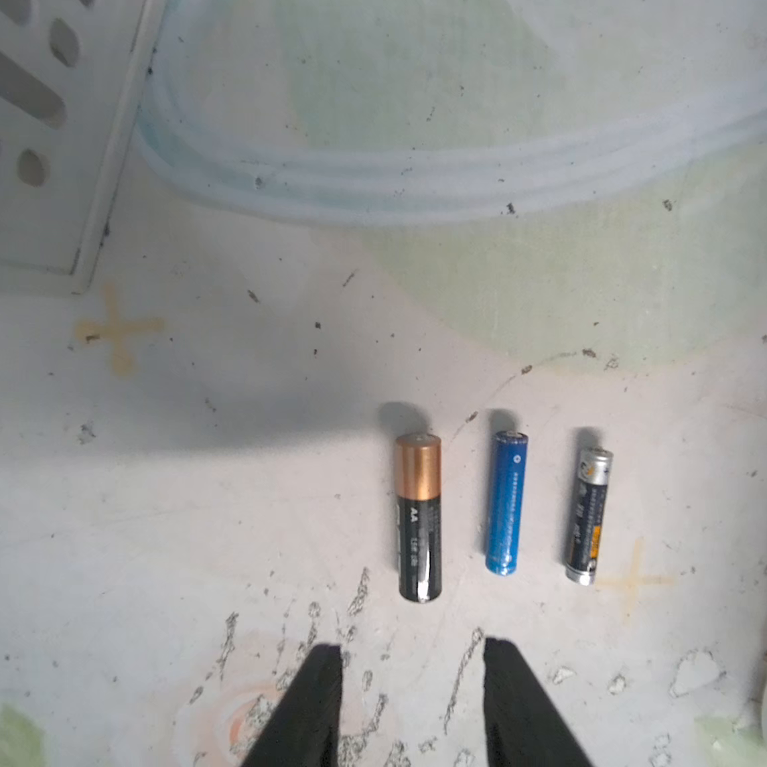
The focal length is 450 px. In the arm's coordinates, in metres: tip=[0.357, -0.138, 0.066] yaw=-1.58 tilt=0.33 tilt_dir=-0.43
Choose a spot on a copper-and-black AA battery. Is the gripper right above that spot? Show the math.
Copper-and-black AA battery: pixel (414, 447)
Going straight down, the gripper lands at: (393, 534)
Offset right in the image ≈ 0.006 m
Offset up in the image ≈ 0.027 m
Image right, in the arm's axes = (cos(yaw), sin(yaw)) = (cos(-1.58), sin(-1.58)) = (-0.009, -1.000)
Image up, in the arm's axes = (-sin(yaw), cos(yaw)) = (1.000, -0.009)
Move = offset right × image right + offset up × image up = 0.006 × (-0.009, -1.000) + 0.027 × (1.000, -0.009) = (0.027, -0.006) m
Target = tip + move = (0.357, -0.138) + (0.027, -0.006) = (0.384, -0.144) m
Distance to move = √(0.027² + (-0.006)²) = 0.028 m
Lined up (within 0.02 m)? 0.028 ≥ 0.02, so no
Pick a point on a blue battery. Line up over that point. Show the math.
Blue battery: pixel (508, 441)
Going straight down, the gripper lands at: (393, 534)
Offset right in the image ≈ 0.035 m
Offset up in the image ≈ 0.027 m
Image right, in the arm's axes = (cos(yaw), sin(yaw)) = (cos(-1.58), sin(-1.58)) = (-0.009, -1.000)
Image up, in the arm's axes = (-sin(yaw), cos(yaw)) = (1.000, -0.009)
Move = offset right × image right + offset up × image up = 0.035 × (-0.009, -1.000) + 0.027 × (1.000, -0.009) = (0.027, -0.035) m
Target = tip + move = (0.357, -0.138) + (0.027, -0.035) = (0.384, -0.173) m
Distance to move = √(0.027² + (-0.035)²) = 0.044 m
Already lined up (within 0.02 m)? 0.044 ≥ 0.02, so no
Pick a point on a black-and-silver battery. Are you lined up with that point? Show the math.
Black-and-silver battery: pixel (593, 458)
Going straight down, the gripper lands at: (393, 534)
Offset right in the image ≈ 0.064 m
Offset up in the image ≈ 0.021 m
Image right, in the arm's axes = (cos(yaw), sin(yaw)) = (cos(-1.58), sin(-1.58)) = (-0.009, -1.000)
Image up, in the arm's axes = (-sin(yaw), cos(yaw)) = (1.000, -0.009)
Move = offset right × image right + offset up × image up = 0.064 × (-0.009, -1.000) + 0.021 × (1.000, -0.009) = (0.020, -0.064) m
Target = tip + move = (0.357, -0.138) + (0.020, -0.064) = (0.377, -0.202) m
Distance to move = √(0.020² + (-0.064)²) = 0.067 m
Lined up (within 0.02 m)? 0.067 ≥ 0.02, so no
